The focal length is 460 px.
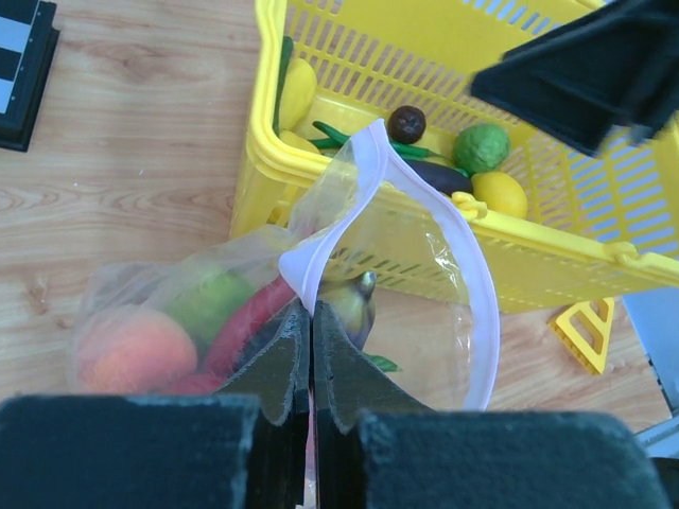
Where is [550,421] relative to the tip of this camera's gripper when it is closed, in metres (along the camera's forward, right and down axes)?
(-0.115, 0.024, -0.006)

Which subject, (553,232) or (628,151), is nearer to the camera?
(553,232)

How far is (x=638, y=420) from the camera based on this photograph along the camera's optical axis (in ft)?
2.14

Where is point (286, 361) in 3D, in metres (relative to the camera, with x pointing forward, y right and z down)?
(0.096, -0.011, 0.022)

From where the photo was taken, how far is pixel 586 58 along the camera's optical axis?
0.758ft

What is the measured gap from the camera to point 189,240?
1.528 feet

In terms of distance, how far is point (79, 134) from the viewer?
45.5 cm

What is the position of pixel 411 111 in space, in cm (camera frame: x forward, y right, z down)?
(60.2, 9.2, -18.5)

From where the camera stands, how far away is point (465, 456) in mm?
32

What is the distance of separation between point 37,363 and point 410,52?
505 millimetres

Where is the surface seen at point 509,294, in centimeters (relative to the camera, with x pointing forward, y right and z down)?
(50.0, 18.2, 4.3)

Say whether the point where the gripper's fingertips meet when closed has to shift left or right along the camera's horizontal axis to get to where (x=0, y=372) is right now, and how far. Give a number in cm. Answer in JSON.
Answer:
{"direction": "left", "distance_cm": 26.8}

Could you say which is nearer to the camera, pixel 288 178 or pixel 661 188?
pixel 288 178

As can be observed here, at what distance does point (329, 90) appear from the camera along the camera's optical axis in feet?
1.95

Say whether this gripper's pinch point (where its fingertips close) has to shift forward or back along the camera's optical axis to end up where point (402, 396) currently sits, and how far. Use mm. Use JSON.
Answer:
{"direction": "back", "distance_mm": 69}

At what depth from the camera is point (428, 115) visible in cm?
63.8

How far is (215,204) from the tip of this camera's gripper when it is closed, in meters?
0.37

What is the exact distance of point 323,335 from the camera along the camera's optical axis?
0.370 feet

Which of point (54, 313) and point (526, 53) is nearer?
point (526, 53)

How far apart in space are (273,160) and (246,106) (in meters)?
0.33

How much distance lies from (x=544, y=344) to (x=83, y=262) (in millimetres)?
568

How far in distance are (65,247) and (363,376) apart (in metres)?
0.41

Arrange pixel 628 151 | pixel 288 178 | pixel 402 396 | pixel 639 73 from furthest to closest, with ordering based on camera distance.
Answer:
pixel 628 151 > pixel 288 178 > pixel 639 73 > pixel 402 396

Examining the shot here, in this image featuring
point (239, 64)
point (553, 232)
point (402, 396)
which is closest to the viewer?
point (402, 396)

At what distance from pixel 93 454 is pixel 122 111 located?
531 millimetres

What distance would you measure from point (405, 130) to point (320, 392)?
0.56m

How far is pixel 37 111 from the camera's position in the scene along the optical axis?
444 mm
